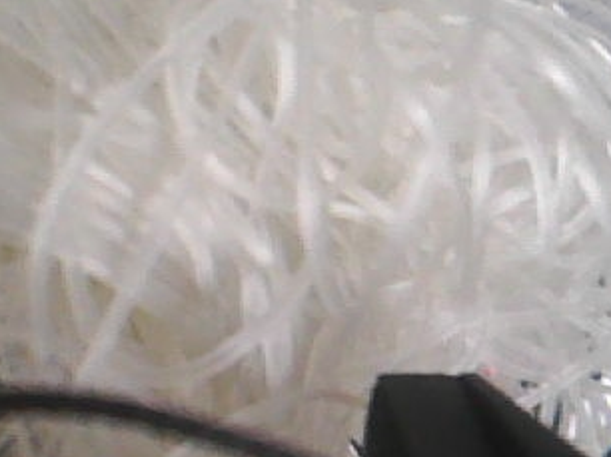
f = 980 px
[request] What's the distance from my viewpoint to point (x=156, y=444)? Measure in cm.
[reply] 11.2 cm
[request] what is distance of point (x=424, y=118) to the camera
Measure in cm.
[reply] 13.4 cm
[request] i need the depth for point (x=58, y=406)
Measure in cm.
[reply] 10.3 cm
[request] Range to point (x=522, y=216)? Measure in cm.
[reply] 15.3 cm
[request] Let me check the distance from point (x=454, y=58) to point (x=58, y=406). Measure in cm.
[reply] 7.3 cm
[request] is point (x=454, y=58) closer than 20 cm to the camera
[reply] yep
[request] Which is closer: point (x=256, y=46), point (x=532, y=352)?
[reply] point (x=256, y=46)
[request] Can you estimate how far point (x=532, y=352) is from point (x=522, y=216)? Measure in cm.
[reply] 2.6 cm
